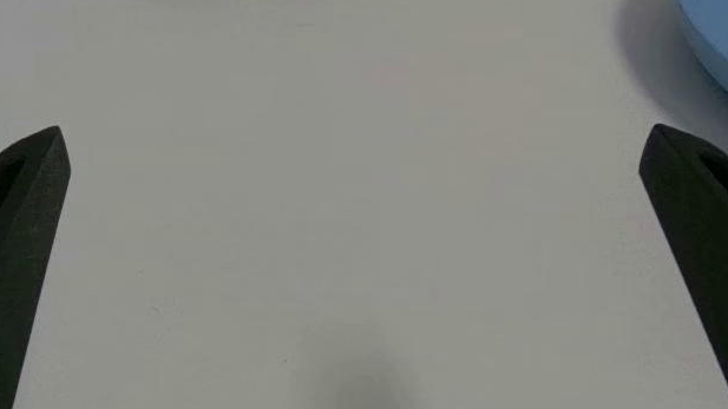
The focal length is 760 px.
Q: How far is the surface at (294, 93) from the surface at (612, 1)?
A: about 15.5 centimetres
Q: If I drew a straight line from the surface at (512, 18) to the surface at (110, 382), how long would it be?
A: about 22.9 centimetres
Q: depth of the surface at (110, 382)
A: about 20.3 centimetres
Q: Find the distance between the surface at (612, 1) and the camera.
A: about 34.6 centimetres
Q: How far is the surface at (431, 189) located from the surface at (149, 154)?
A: about 10.1 centimetres
